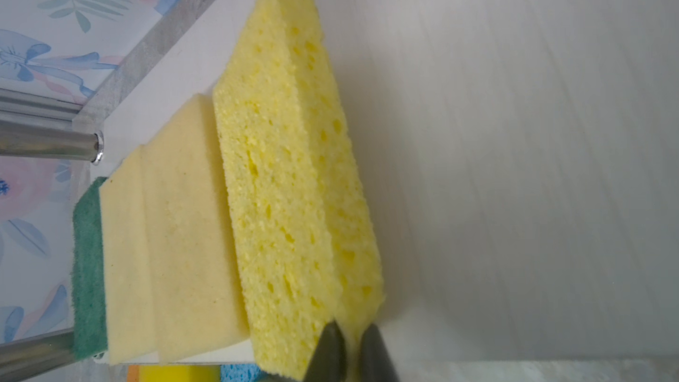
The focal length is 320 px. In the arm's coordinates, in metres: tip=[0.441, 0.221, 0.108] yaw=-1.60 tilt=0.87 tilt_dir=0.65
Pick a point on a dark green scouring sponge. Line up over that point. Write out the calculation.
Dark green scouring sponge: at (87, 259)
Where the gripper would land: (387, 320)
Gap right in the picture: about -0.248 m
Gap up in the picture: about 0.006 m
Picture right, in the arm's axes = (cos(yaw), sin(yaw)) = (cos(-1.60), sin(-1.60)) = (-0.029, -1.000)
Picture up, in the arm's axes = (-sin(yaw), cos(yaw)) = (1.000, -0.029)
Move = gap right * picture right + gap up * picture up = -0.248 * (-0.029, -1.000) + 0.006 * (1.000, -0.029) = (0.013, 0.248) m
Target = tip + move = (0.441, 0.221) + (0.013, 0.248) = (0.454, 0.469) m
Length of the move = sqrt(0.013^2 + 0.248^2) = 0.248 m
Already lined up (within 0.02 m)? 0.248 >= 0.02, so no
